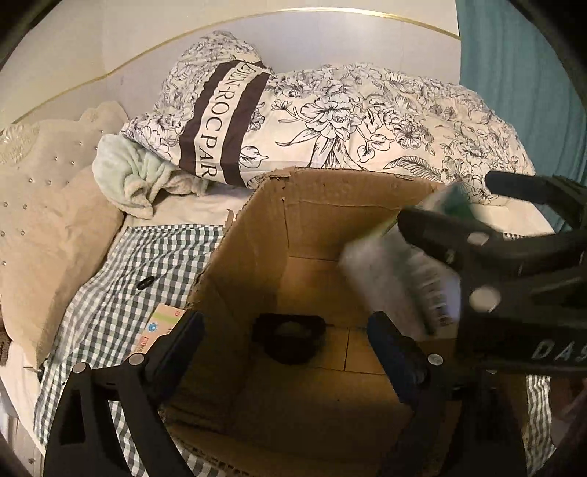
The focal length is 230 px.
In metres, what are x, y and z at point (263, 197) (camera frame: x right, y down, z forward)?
(-0.023, -0.057, 0.234)

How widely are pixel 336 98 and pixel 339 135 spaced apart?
0.318 ft

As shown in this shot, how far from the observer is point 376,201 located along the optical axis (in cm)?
24.4

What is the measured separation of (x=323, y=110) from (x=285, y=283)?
31.7cm

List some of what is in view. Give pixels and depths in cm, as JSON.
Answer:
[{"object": "open cardboard box", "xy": [305, 206], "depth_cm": 27.5}, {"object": "small flat packet", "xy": [161, 323], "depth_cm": 26.1}, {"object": "flowered duvet", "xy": [367, 125], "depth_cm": 36.1}, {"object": "dark oval case", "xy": [290, 341], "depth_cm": 22.6}]

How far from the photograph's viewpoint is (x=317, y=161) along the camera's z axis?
36.4 cm

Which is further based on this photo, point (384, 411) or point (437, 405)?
point (384, 411)

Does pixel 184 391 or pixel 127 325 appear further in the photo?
pixel 127 325

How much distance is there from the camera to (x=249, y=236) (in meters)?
0.215

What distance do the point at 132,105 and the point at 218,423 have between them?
165.3cm

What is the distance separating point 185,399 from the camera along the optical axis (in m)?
0.118

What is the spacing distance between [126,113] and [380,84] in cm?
150.3

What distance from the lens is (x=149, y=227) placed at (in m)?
0.440

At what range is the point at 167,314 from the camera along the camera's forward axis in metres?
0.272

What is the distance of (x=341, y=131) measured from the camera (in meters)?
0.360

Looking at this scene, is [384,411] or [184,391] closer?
[184,391]

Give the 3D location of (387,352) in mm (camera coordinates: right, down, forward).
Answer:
(42, 40, 78)

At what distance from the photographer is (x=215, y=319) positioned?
161mm
